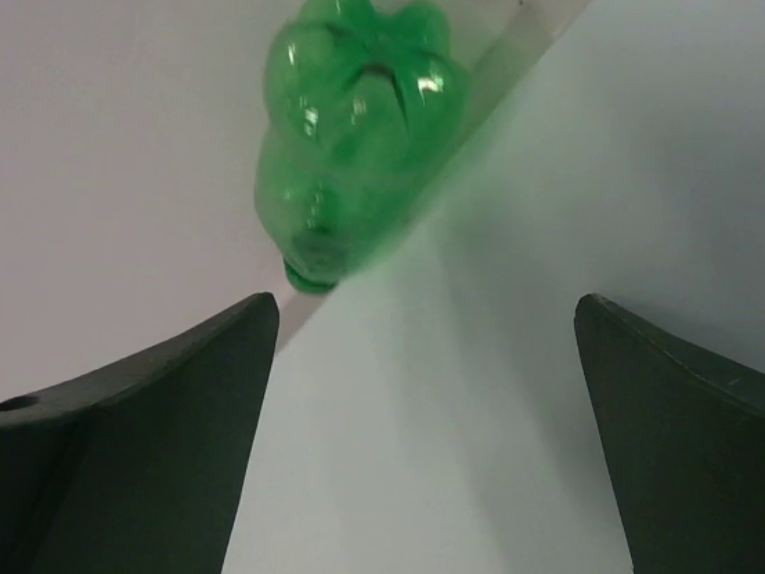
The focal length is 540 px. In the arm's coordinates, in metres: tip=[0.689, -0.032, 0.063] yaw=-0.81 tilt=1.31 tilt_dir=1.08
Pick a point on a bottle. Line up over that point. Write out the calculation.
Bottle: at (365, 89)
Going straight down, the gripper lands at: (520, 318)
Offset right in the picture: about 0.006 m, after correcting for the viewing angle (in raw pixels, the point is left of the landing spot)
Offset up in the picture: about 0.054 m
Picture right, in the arm's axes = (cos(yaw), sin(yaw)) = (cos(-0.81), sin(-0.81)) = (0.689, -0.724)
Picture up, in the arm's axes = (-sin(yaw), cos(yaw)) = (0.724, 0.689)
Move = offset right * picture right + offset up * picture up = 0.006 * (0.689, -0.724) + 0.054 * (0.724, 0.689) = (0.043, 0.033) m
Goal = tip + move = (0.689, -0.032) + (0.043, 0.033) = (0.732, 0.001) m
Length of the move = sqrt(0.043^2 + 0.033^2) = 0.054 m
Already lined up (within 0.02 m)? 0.054 >= 0.02, so no
